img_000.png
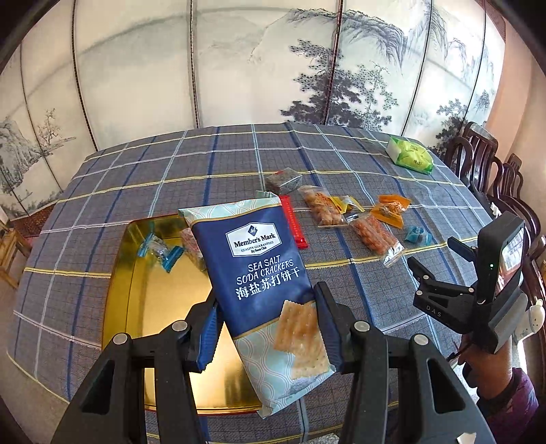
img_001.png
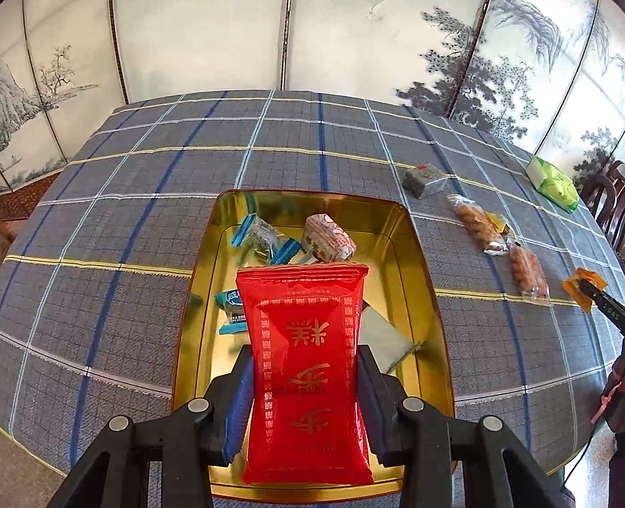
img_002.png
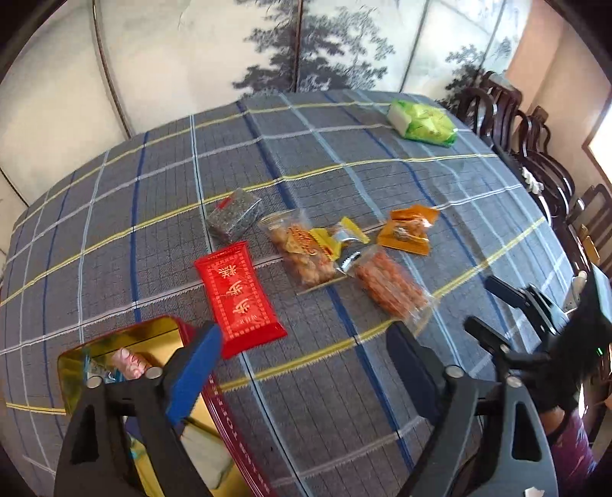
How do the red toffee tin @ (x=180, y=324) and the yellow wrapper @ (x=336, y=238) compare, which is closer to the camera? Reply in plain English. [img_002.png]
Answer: Measured from the camera, the closer of the red toffee tin @ (x=180, y=324) and the yellow wrapper @ (x=336, y=238) is the red toffee tin.
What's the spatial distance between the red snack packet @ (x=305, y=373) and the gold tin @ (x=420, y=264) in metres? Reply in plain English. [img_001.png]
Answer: In the real scene, the red snack packet @ (x=305, y=373) and the gold tin @ (x=420, y=264) are separated by 0.150 meters, point to point.
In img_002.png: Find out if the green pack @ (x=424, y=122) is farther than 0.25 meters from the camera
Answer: Yes
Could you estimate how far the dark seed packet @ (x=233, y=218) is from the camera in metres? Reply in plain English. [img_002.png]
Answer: The estimated depth of the dark seed packet @ (x=233, y=218) from the camera is 0.238 meters.
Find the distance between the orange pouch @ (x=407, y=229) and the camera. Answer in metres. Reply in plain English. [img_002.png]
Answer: The orange pouch @ (x=407, y=229) lies at roughly 0.254 meters from the camera.
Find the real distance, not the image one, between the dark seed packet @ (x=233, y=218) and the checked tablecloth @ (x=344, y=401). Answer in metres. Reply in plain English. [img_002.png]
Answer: Between the dark seed packet @ (x=233, y=218) and the checked tablecloth @ (x=344, y=401), the distance is 0.213 meters.
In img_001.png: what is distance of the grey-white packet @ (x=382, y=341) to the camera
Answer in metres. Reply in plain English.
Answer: In camera coordinates, the grey-white packet @ (x=382, y=341) has a depth of 0.199 meters.
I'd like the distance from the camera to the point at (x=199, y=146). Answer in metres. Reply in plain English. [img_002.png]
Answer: The point at (x=199, y=146) has a depth from the camera of 0.335 meters.
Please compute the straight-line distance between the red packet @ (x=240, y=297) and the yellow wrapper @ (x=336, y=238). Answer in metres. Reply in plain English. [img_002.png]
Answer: Measured in 3D, the distance from the red packet @ (x=240, y=297) to the yellow wrapper @ (x=336, y=238) is 0.111 meters.
